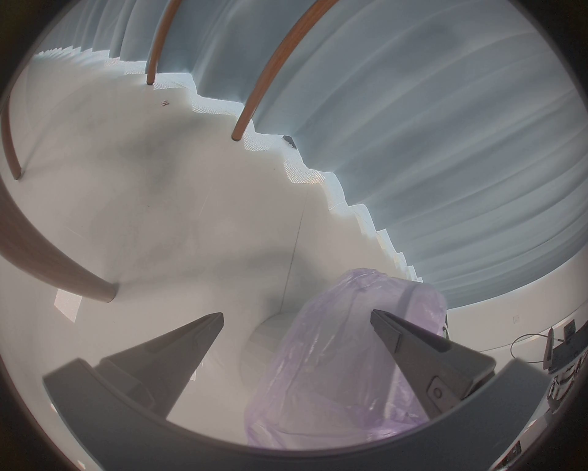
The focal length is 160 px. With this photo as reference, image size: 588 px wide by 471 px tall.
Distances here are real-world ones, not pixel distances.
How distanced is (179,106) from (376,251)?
869 mm

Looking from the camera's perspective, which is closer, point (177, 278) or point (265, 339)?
point (177, 278)

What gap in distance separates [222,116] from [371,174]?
49.2cm

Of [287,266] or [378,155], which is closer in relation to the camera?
[287,266]

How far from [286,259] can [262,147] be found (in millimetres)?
335

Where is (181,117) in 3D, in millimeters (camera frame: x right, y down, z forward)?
(-284, -302, 293)

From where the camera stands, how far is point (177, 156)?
26.4 centimetres

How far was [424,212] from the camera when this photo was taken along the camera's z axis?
0.479m

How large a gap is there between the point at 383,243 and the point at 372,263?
0.693ft

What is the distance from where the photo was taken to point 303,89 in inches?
11.65

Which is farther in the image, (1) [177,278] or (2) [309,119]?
(2) [309,119]

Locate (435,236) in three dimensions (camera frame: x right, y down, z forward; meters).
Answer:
(0.645, 0.000, 0.570)

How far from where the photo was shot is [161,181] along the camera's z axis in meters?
0.233

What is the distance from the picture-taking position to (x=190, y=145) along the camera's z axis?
29.0 centimetres

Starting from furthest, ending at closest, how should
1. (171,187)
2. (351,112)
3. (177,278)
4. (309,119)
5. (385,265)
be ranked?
(385,265) > (309,119) > (351,112) > (171,187) > (177,278)

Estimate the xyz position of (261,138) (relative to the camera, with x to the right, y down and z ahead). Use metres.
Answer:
(-0.099, -0.303, 0.442)

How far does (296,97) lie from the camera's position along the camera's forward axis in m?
0.318

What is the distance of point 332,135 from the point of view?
370mm

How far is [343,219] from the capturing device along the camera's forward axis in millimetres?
559

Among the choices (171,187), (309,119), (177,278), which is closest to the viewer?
(177,278)

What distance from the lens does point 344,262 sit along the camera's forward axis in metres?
0.472

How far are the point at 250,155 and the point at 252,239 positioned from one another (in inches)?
9.36

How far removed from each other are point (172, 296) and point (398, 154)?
626 millimetres
